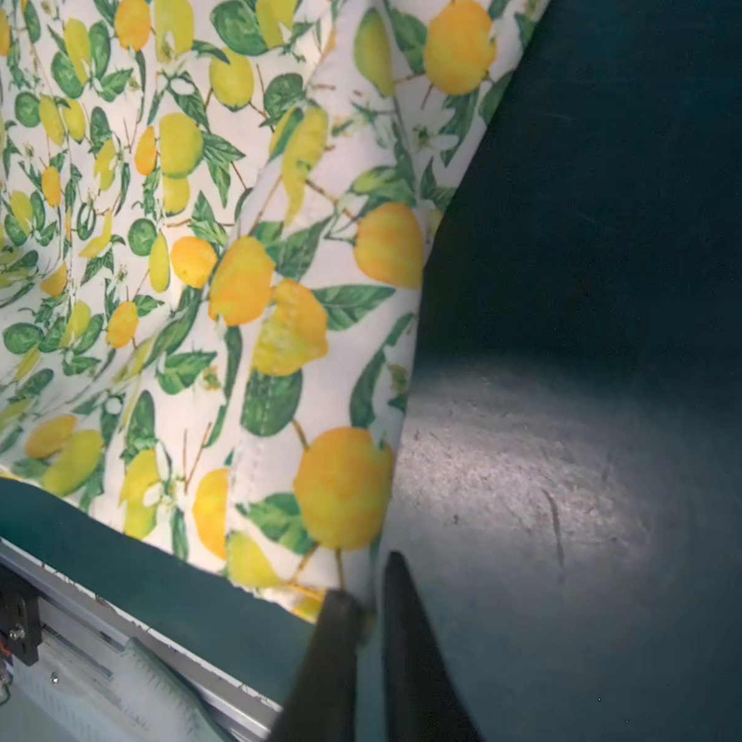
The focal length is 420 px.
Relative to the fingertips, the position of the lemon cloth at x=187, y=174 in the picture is higher.
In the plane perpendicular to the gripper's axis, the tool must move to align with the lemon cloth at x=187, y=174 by 76 mm left and 74 mm up.
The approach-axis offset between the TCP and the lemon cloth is 135 mm.
